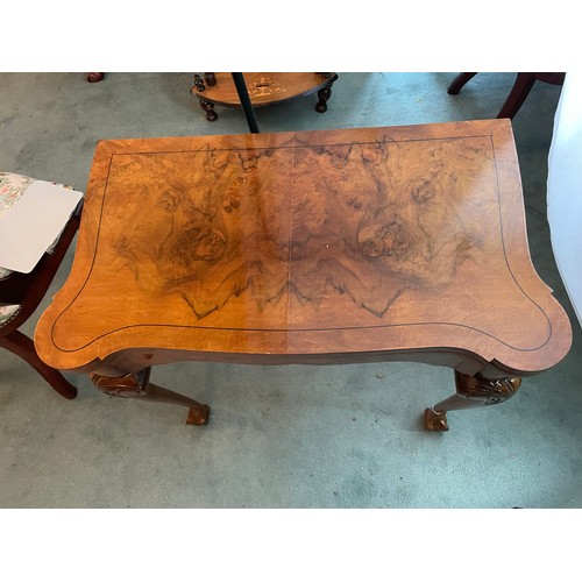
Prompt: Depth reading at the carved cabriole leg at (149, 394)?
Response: 1.32 m.

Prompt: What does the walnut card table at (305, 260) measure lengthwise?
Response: 0.83 m.

